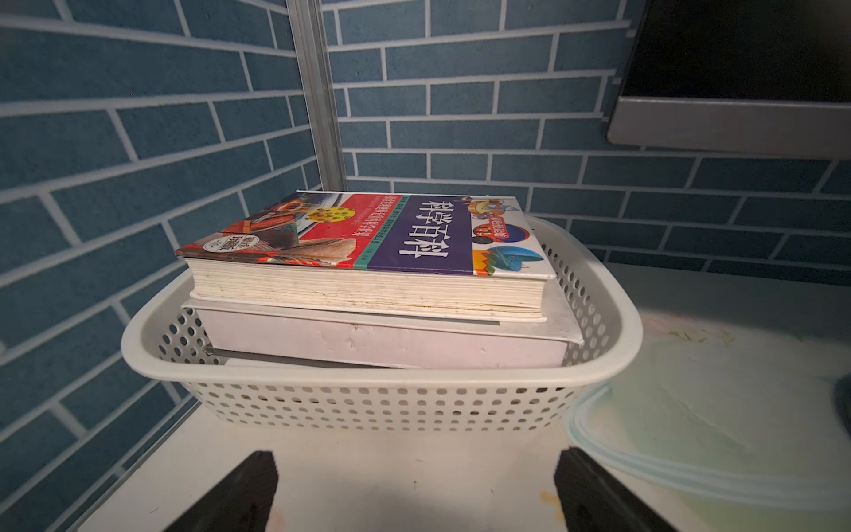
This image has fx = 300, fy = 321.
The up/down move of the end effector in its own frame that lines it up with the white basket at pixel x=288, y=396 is 0.063 metres down.
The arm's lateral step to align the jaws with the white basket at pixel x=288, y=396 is 0.085 metres left.
